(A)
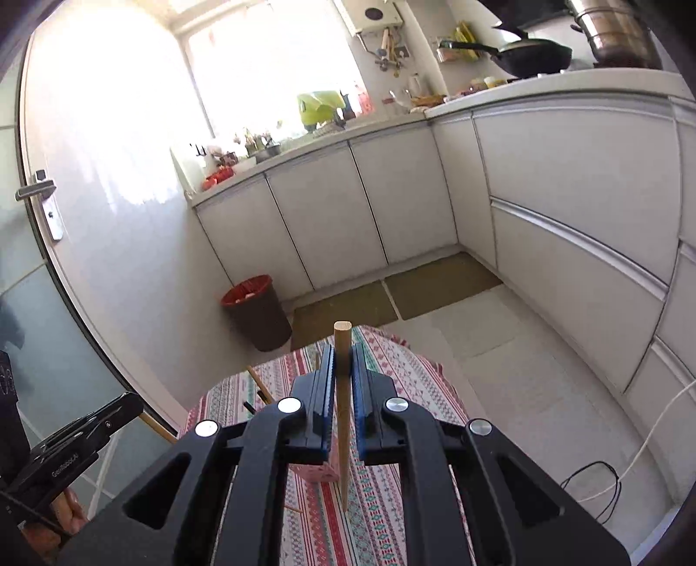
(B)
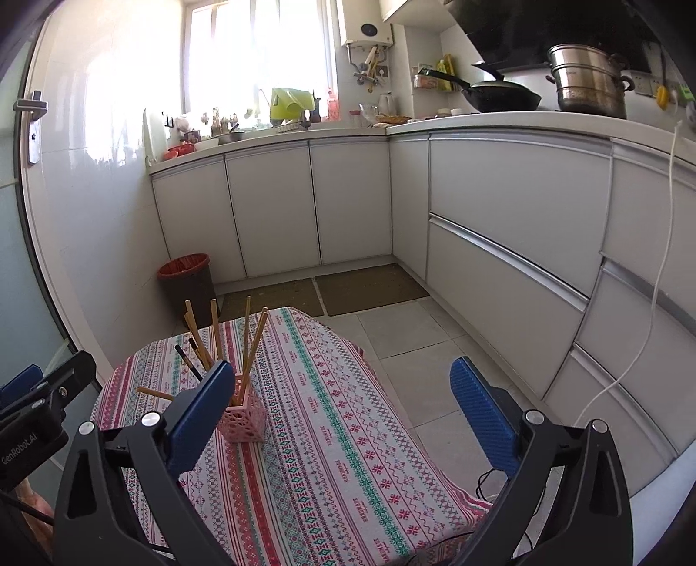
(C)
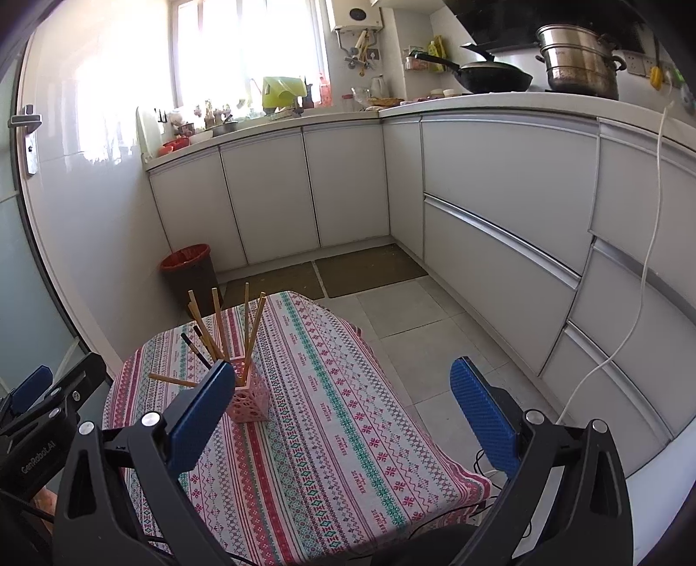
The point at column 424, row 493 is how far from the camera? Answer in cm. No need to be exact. 28 cm
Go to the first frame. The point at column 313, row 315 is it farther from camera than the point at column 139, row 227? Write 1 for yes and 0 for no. 1
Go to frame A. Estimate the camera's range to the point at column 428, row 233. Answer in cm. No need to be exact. 130 cm
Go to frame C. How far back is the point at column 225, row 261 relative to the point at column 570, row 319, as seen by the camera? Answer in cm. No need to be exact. 89 cm
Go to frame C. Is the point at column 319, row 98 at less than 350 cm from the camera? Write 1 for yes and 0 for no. 1
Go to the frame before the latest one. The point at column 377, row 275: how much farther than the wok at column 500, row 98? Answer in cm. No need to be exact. 80 cm
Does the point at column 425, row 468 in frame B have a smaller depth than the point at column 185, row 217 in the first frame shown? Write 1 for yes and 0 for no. 1
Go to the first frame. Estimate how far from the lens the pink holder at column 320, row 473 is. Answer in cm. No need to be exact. 35 cm
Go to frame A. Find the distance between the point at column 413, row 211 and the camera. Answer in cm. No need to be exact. 124 cm
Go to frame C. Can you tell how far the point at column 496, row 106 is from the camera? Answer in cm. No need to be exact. 47 cm
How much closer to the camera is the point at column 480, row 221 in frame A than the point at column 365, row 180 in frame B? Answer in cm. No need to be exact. 28 cm
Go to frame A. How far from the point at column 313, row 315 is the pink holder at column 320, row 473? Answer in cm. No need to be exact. 102 cm
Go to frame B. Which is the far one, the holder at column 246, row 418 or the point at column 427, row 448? the point at column 427, row 448
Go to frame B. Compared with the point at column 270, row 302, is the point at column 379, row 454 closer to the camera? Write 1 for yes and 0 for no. 1
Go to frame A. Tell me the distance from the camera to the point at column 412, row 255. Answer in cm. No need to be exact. 135 cm
